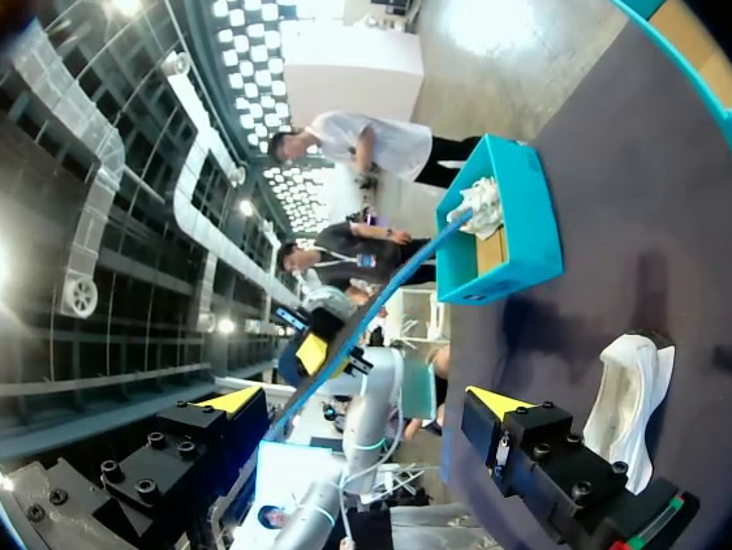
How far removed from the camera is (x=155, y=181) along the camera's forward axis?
3756 mm

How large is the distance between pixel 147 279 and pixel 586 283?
18.760 ft

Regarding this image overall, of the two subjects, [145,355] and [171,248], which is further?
[171,248]

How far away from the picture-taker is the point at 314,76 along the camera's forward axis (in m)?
4.49

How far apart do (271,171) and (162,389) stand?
6.14 metres

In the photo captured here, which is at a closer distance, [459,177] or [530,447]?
[530,447]

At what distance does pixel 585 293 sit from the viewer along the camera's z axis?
359mm

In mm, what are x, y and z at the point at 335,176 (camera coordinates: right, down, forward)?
(-826, -2683, 7108)

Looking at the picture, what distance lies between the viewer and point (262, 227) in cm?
705.4

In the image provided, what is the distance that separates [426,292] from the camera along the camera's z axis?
2360mm

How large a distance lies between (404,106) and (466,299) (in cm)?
578.3

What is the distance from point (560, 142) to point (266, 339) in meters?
7.73

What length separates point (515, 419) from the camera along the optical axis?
68 millimetres

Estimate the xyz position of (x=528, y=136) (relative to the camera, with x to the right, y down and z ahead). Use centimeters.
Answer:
(117.8, -103.6, 156.7)

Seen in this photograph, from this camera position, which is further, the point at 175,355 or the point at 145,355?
the point at 175,355

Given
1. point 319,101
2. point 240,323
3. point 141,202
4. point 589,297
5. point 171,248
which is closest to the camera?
point 589,297

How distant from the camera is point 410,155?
1488mm

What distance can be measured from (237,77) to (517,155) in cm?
660.4

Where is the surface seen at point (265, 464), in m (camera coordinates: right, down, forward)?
(-0.863, 1.591, 1.801)

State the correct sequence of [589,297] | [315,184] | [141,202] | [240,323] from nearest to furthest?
[589,297] → [141,202] → [240,323] → [315,184]

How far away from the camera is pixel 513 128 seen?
1746 millimetres

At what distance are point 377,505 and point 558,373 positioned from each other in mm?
3718

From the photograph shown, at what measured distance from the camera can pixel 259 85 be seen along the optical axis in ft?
15.64
